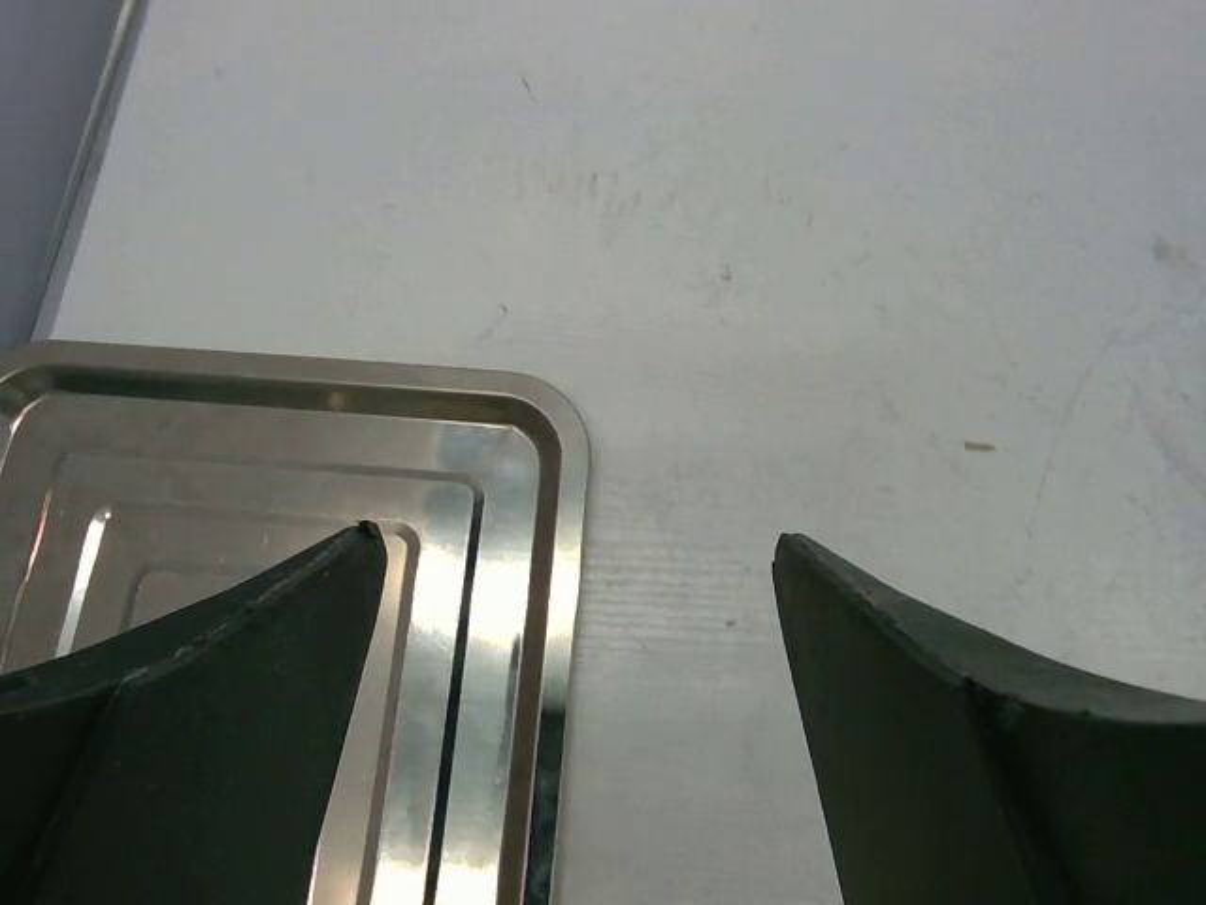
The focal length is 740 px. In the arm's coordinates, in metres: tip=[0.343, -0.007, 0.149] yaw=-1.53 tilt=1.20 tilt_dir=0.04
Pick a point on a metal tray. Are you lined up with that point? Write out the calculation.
Metal tray: at (164, 472)
Going straight down, the gripper lands at: (589, 618)
Error right in the picture ≈ -0.171 m
Error up in the picture ≈ 0.055 m
Picture right, in the arm's axes = (cos(yaw), sin(yaw)) = (cos(-1.53), sin(-1.53)) = (0.041, -0.999)
Picture up, in the arm's axes = (-sin(yaw), cos(yaw)) = (0.999, 0.041)
Move = error right × picture right + error up × picture up = -0.171 × (0.041, -0.999) + 0.055 × (0.999, 0.041) = (0.048, 0.173) m
Goal = tip + move = (0.343, -0.007) + (0.048, 0.173) = (0.391, 0.166) m
Distance to move = √(0.048² + 0.173²) = 0.180 m
Lined up (within 0.02 m)? 0.180 ≥ 0.02, so no
